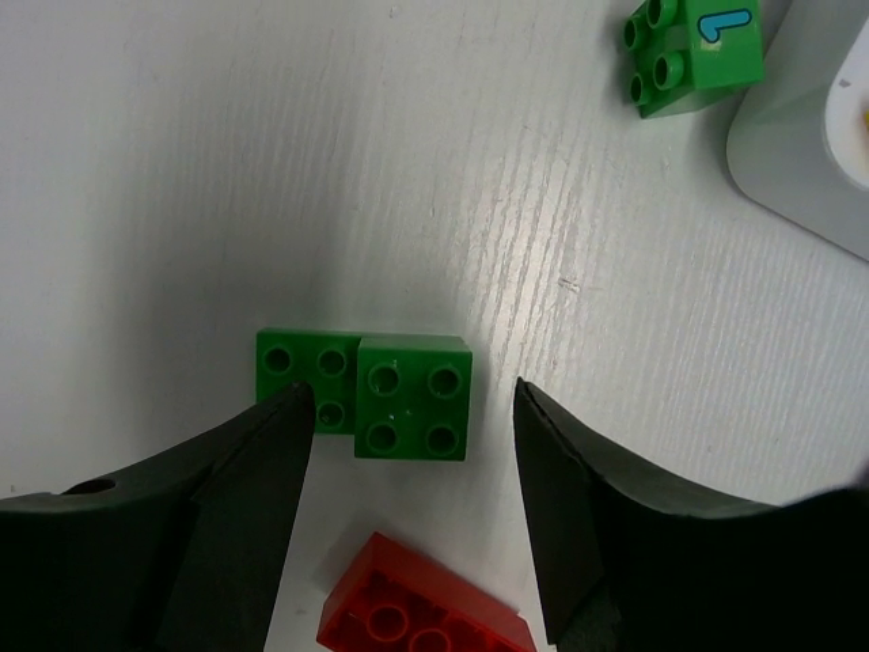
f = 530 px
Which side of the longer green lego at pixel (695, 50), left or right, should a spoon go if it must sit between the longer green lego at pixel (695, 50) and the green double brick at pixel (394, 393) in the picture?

left

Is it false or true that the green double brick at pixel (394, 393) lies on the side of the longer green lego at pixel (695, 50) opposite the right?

true

